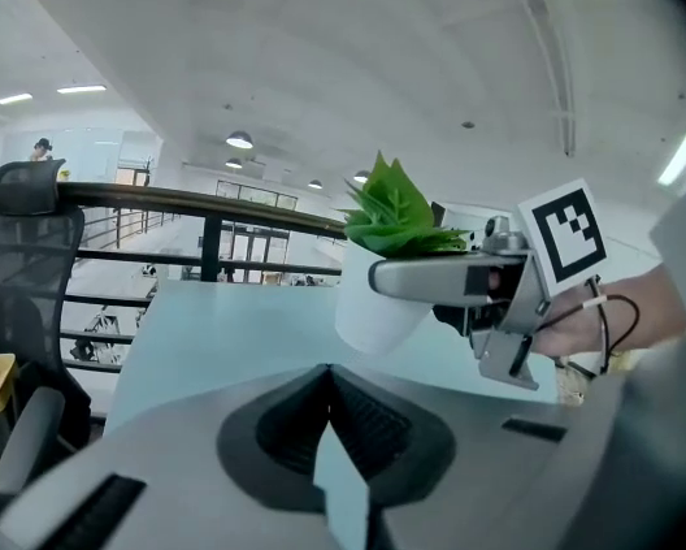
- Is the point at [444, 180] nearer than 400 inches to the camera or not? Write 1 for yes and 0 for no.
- 1
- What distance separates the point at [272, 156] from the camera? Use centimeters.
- Roughly 548.4 centimeters from the viewpoint.
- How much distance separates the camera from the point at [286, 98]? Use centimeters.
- Its depth is about 304.9 centimeters.
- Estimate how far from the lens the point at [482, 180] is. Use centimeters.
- Roughly 337.1 centimeters.
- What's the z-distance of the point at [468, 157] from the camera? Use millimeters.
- 3508 millimeters from the camera.
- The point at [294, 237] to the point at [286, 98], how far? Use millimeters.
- ~5544 millimeters
